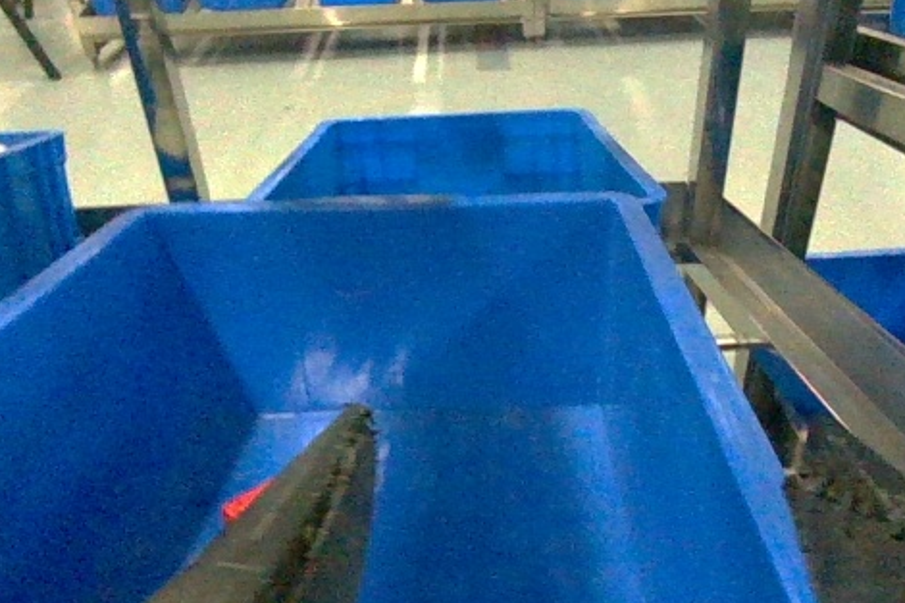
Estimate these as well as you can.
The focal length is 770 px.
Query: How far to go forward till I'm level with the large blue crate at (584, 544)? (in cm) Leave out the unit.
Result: 24.2
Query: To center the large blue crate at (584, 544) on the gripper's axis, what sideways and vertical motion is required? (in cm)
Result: right by 3.0; down by 31.3
